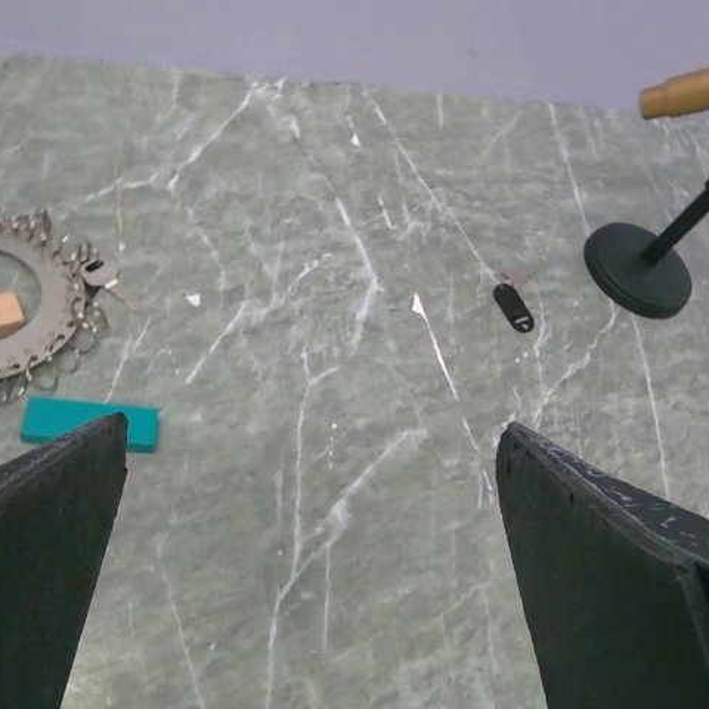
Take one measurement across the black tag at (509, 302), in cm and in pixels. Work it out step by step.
Physical size ≈ 4.7 cm
Edges: (499, 285), (528, 332)
Size in the image = √((528 − 499)² + (332 − 285)²) = 55 px
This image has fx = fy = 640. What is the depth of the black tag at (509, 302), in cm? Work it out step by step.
Depth = focal length × physical size ÷ size in the image = 640 × 4.7 ÷ 55 = 54.7 cm
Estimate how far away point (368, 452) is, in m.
0.432
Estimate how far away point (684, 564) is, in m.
0.070
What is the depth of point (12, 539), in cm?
9.6
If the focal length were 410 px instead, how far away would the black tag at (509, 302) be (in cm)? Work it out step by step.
Depth = focal length × physical size ÷ size in the image = 410 × 4.7 ÷ 55 = 35.0 cm
